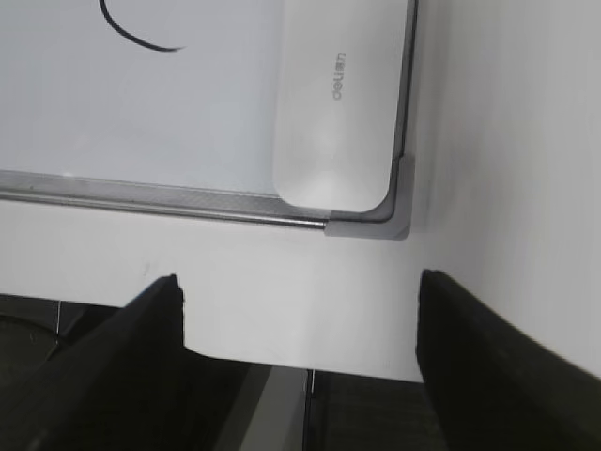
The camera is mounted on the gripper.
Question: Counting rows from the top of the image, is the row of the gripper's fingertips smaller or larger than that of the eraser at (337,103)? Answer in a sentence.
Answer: The row number is larger for the gripper's fingertips.

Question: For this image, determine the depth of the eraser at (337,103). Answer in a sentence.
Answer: The distance between the lens and the eraser at (337,103) is 23.5 cm.

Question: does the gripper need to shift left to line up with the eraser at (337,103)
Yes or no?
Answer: no

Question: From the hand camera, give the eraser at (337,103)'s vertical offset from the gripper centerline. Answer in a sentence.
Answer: In the gripper frame, the vertical correction needed to align with the eraser at (337,103) is 2.4 cm up.

